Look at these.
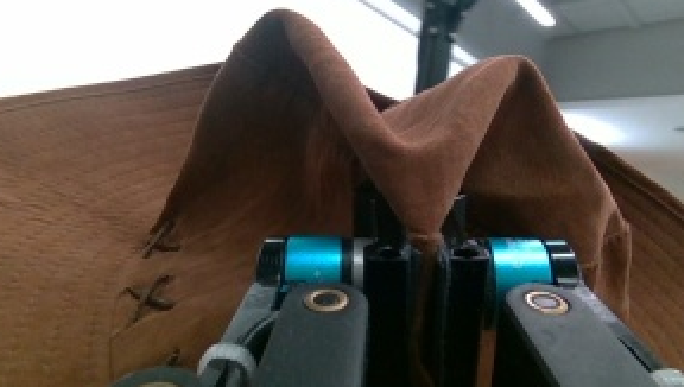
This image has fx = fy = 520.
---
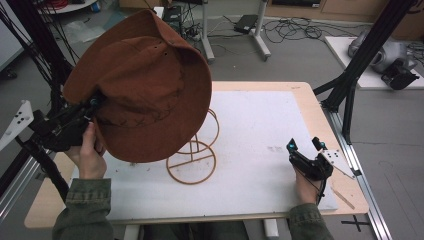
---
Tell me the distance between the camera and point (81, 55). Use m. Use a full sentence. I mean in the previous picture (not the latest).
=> Point (81, 55) sits 2.90 m from the camera.
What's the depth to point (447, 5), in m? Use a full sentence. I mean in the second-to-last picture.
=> The picture puts point (447, 5) at a depth of 1.72 m.
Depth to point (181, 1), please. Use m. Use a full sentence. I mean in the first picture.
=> Point (181, 1) is at a depth of 3.24 m.
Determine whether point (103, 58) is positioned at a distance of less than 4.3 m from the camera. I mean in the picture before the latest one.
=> Yes
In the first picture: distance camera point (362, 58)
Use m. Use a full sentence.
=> Along the camera's viewing axis, point (362, 58) is 4.29 m out.
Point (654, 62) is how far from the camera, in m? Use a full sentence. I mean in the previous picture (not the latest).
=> The distance between the lens and point (654, 62) is 5.26 m.
